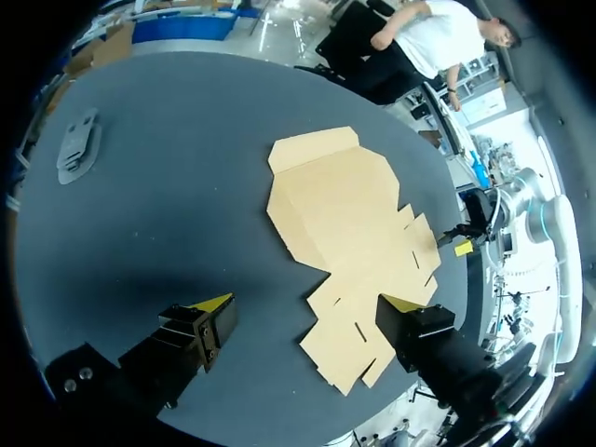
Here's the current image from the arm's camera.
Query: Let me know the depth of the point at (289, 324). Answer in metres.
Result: 0.207 m
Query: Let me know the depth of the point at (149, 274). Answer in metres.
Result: 0.144 m
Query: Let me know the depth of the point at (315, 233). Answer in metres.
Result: 0.245 m
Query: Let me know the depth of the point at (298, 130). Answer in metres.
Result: 0.265 m
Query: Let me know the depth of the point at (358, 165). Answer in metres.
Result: 0.313 m
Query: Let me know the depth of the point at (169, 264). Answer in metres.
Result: 0.157 m
